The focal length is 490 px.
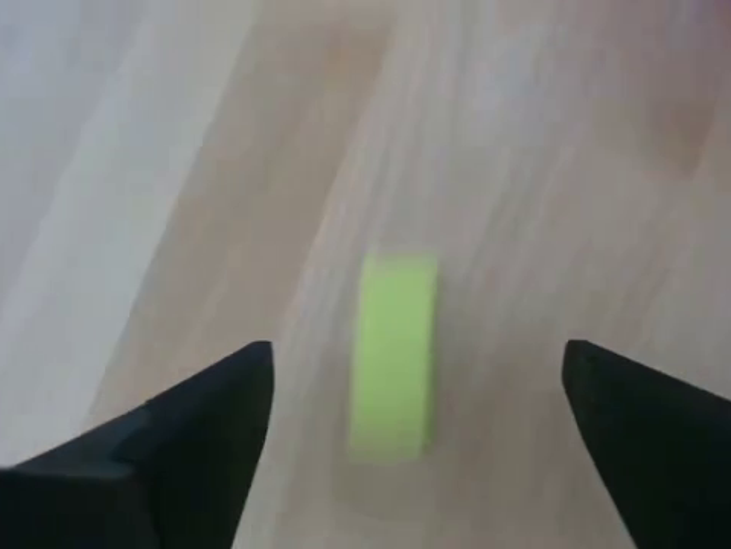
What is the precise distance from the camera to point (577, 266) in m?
0.127

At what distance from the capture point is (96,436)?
0.217ft

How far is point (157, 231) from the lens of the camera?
0.515 feet

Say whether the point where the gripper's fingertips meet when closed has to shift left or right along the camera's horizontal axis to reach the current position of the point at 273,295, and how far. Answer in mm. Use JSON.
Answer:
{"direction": "left", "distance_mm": 39}

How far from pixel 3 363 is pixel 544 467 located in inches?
6.47

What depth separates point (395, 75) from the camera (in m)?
0.152

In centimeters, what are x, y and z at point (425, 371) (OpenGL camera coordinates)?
(1.6, -2.5, -12.8)

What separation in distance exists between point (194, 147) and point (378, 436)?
108 millimetres

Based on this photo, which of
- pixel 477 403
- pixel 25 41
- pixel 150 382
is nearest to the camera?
pixel 477 403

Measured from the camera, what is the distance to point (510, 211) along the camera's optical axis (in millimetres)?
134

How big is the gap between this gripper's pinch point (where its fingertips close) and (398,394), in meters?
0.023

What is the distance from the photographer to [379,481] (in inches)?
4.93

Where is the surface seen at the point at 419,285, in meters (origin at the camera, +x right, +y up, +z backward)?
(0.015, -0.003, -0.134)

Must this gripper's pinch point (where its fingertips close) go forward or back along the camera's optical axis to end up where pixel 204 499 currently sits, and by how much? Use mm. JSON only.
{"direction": "back", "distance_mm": 34}

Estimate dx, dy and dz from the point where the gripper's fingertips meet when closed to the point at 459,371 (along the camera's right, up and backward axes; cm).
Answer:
(1.2, -0.5, -1.8)

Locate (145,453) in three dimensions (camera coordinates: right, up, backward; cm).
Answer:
(-2.7, -2.2, -6.1)

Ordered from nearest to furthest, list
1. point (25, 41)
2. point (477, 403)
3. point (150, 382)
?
point (477, 403) → point (150, 382) → point (25, 41)

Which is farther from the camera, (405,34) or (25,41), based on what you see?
(25,41)

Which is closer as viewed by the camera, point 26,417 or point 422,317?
point 422,317

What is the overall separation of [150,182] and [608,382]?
145mm

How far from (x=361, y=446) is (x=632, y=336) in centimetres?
7.4

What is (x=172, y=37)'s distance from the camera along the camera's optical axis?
17.4cm

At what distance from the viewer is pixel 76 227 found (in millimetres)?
164

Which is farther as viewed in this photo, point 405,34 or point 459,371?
point 405,34

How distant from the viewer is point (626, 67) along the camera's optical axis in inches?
5.38

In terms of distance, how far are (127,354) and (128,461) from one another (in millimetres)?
99

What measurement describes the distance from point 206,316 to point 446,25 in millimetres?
115
